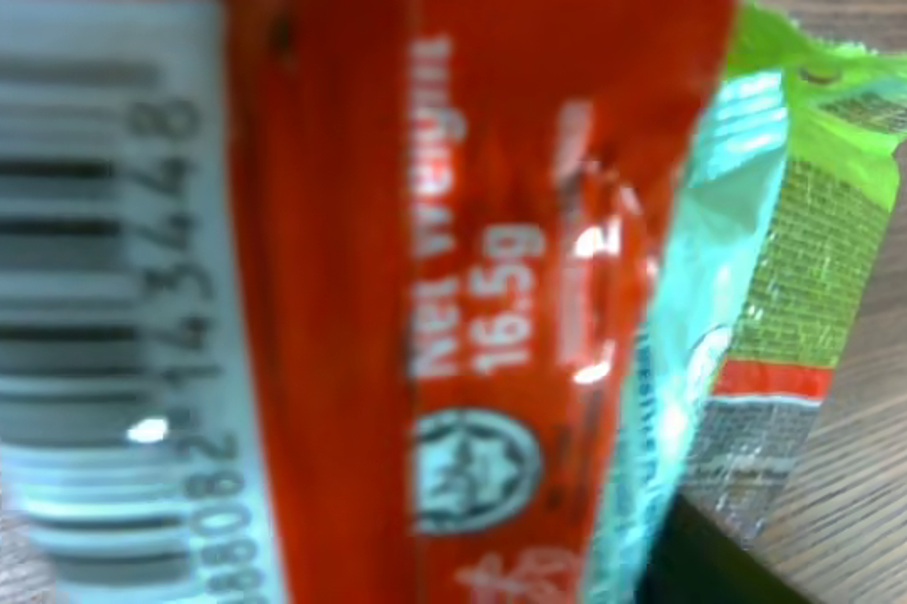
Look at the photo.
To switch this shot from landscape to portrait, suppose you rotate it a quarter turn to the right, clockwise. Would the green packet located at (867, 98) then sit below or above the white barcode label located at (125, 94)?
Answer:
Below
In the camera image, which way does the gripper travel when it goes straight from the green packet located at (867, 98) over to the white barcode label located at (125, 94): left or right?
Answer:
Left
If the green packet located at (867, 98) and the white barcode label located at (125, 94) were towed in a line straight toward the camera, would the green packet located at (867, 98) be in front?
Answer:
No
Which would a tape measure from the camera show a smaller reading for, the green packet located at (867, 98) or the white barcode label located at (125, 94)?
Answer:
The white barcode label
